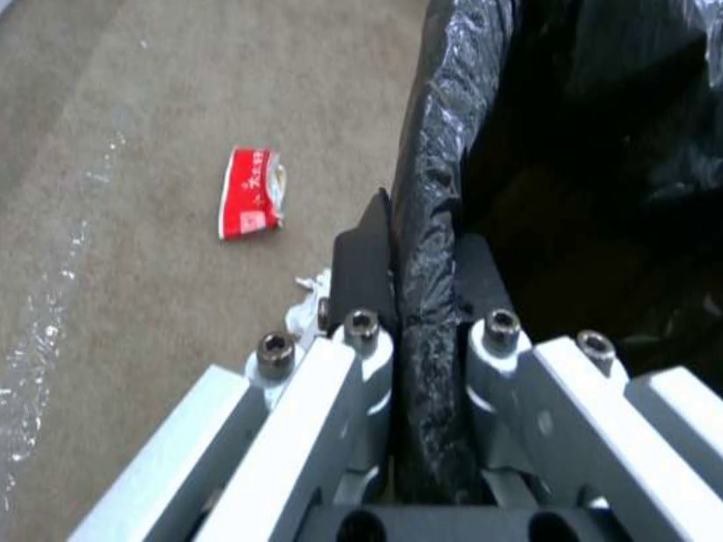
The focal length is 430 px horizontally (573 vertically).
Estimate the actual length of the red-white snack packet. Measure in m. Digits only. 0.144
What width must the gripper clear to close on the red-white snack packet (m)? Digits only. 0.095
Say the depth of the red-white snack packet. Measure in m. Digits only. 0.682
